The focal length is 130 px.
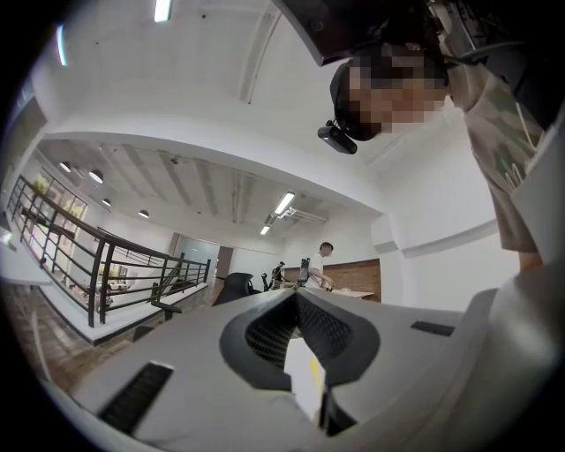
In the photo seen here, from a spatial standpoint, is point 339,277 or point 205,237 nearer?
point 339,277

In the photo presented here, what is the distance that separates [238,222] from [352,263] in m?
4.71

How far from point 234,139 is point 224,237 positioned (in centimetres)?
475.5

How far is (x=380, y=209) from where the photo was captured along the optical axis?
6.148 ft

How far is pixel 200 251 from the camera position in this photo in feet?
17.05

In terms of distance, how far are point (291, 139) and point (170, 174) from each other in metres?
3.88

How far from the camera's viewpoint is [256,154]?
4.236ft

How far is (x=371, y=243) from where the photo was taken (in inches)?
90.69

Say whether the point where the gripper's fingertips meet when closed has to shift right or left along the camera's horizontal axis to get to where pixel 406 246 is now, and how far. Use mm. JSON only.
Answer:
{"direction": "right", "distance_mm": 1757}

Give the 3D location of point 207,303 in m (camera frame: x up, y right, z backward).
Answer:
(-1.965, -1.960, -2.692)

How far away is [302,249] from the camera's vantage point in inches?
180.26

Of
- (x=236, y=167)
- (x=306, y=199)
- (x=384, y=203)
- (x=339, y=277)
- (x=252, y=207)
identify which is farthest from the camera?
(x=252, y=207)

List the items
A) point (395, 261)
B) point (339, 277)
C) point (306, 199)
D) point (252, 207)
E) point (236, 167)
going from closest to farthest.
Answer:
point (236, 167)
point (395, 261)
point (339, 277)
point (306, 199)
point (252, 207)

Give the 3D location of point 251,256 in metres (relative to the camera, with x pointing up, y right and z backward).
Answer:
(-1.396, -1.504, -5.402)

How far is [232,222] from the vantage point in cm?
560.3

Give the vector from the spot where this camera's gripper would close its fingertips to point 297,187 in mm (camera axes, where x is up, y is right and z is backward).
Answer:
(490, 126, -1475)

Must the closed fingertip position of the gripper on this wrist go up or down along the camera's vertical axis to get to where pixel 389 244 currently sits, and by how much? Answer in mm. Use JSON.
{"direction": "down", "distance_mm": 280}

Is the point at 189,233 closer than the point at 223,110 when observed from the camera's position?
No

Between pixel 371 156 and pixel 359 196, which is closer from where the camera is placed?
pixel 359 196

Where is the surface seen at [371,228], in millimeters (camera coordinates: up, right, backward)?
(-85, 1467, -2097)

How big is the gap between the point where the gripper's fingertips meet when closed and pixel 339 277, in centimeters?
320.2

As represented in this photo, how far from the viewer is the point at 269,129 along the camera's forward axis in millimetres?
1507

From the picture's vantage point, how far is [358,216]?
2728 mm

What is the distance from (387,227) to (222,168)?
375.1cm

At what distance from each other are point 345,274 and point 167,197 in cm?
681.9

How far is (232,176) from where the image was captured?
124.57 inches

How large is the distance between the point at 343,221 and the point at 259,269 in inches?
154.93
